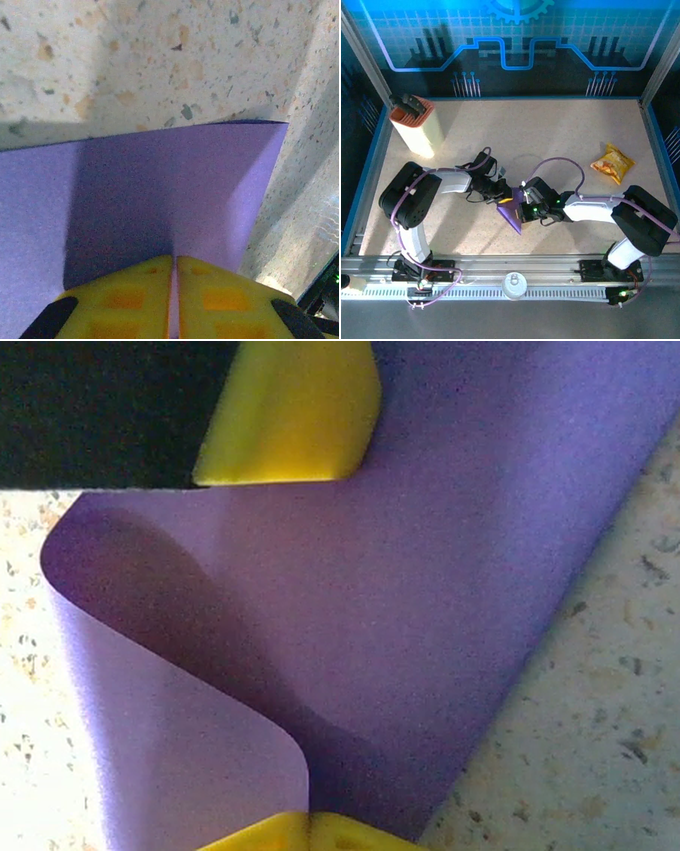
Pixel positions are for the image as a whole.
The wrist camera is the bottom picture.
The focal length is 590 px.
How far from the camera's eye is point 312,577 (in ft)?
0.333

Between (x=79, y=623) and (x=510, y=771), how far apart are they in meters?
0.088

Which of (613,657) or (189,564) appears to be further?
(189,564)

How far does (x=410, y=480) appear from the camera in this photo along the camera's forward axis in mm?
96

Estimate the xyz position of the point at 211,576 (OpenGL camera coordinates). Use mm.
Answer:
(-24, 4, -109)

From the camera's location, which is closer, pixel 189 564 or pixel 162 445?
pixel 162 445

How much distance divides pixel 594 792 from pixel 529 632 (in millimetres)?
25

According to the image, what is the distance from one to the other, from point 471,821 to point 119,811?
70 millimetres

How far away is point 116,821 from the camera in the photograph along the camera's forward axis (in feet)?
0.378

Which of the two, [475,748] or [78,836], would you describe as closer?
[475,748]

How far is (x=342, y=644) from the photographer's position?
0.099m

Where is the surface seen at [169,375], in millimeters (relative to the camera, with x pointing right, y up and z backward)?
(-18, 23, -62)

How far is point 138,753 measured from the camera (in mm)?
112

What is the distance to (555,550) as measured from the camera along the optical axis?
8.8cm

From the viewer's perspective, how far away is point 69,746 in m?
0.132

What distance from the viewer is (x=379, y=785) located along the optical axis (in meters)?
0.097

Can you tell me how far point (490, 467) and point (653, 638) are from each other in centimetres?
3.4
